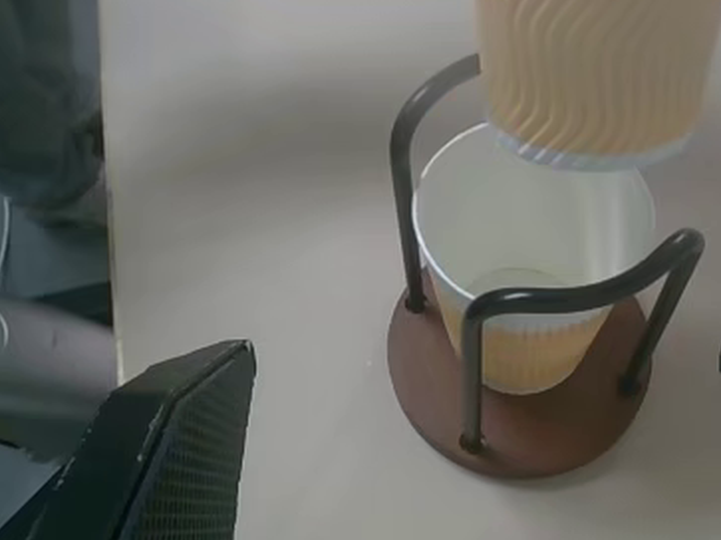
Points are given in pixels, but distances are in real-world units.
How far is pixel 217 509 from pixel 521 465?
0.223 metres

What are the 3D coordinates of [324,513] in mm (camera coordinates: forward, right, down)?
(297, -13, 93)

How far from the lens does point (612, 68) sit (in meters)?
0.168

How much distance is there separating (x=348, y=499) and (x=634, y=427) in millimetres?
113

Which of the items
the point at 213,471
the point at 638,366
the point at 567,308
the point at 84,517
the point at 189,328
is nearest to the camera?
the point at 84,517

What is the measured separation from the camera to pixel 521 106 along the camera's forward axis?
0.185m

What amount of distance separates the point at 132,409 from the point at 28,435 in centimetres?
51.2

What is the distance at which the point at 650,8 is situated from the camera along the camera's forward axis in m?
0.158

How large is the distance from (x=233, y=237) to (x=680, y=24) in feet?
0.786

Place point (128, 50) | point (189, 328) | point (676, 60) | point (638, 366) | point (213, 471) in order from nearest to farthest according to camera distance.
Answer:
1. point (213, 471)
2. point (676, 60)
3. point (638, 366)
4. point (189, 328)
5. point (128, 50)

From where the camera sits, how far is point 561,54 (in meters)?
0.170

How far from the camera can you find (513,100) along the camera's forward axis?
186 millimetres

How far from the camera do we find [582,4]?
0.522 feet

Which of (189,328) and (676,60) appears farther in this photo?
(189,328)

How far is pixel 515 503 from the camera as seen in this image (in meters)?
0.288

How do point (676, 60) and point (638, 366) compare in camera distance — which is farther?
point (638, 366)

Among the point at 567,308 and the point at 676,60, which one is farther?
the point at 567,308

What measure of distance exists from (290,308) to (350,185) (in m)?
0.067

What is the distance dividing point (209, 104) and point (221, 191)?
0.055 metres

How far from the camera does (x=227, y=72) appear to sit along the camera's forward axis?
414mm

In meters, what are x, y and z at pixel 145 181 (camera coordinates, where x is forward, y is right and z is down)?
(0.384, -0.101, -0.042)

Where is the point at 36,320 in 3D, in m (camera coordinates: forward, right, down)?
(0.532, -0.212, 0.034)

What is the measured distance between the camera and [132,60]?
1.389 feet
